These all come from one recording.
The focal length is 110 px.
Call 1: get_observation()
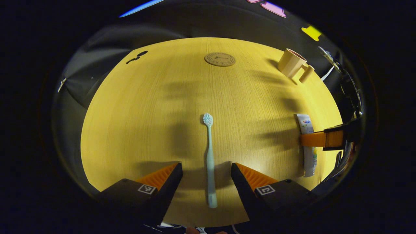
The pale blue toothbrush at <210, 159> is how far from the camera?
14.1 cm
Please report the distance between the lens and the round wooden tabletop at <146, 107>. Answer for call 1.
18.5 cm
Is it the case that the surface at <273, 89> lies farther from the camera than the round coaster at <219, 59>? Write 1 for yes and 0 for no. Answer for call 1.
0
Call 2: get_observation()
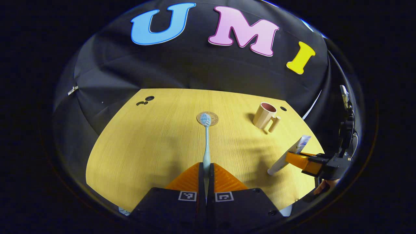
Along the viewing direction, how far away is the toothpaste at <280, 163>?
19.0 cm
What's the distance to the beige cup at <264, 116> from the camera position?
36.1 cm
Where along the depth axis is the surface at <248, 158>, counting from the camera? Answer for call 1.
14.5 cm
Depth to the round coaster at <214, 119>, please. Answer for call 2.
42.3 cm
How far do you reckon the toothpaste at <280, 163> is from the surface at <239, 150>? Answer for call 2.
13.9 cm
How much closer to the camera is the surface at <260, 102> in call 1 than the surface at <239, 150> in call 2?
11.1 cm
